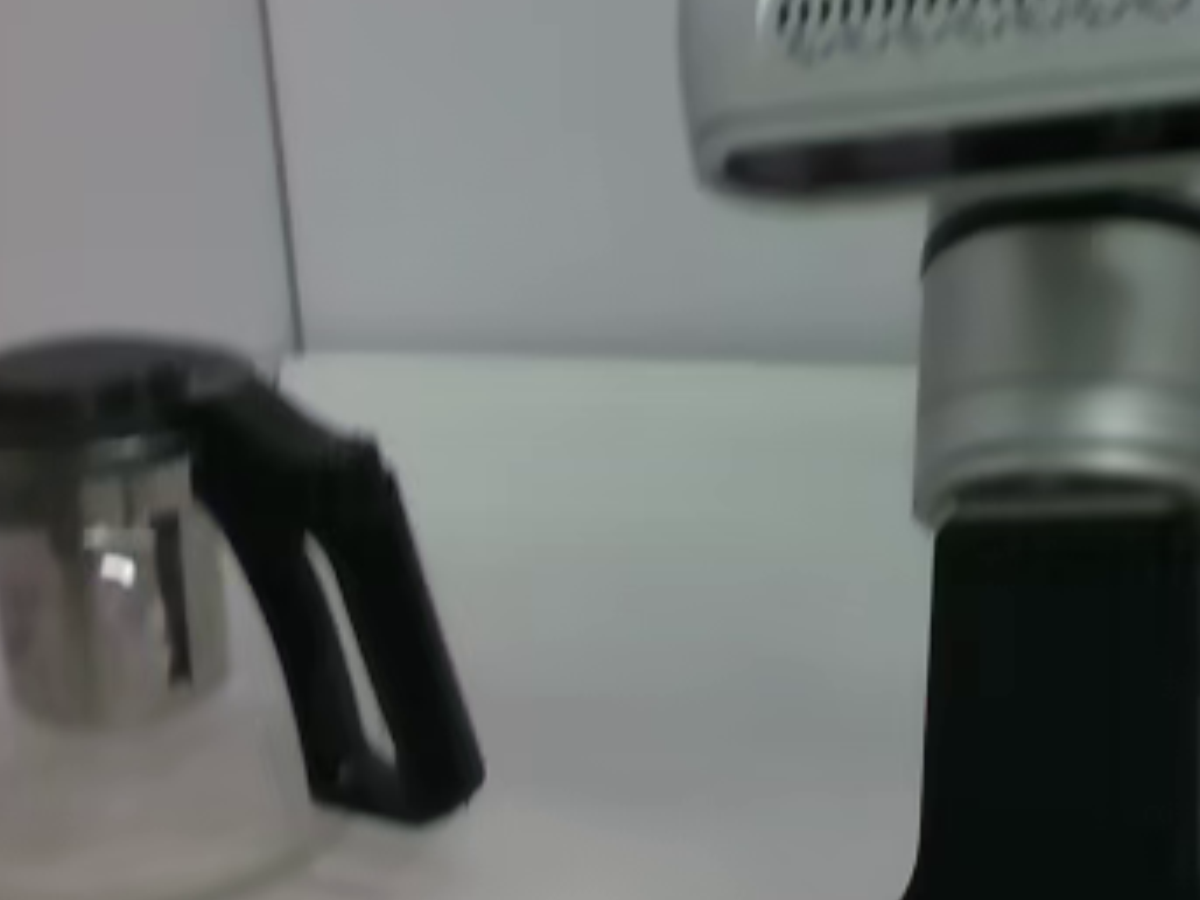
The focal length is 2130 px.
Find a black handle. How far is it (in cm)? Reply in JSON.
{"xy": [285, 481], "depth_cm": 45.7}
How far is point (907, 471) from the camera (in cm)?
73.7
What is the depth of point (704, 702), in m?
0.575
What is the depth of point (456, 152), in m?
0.867
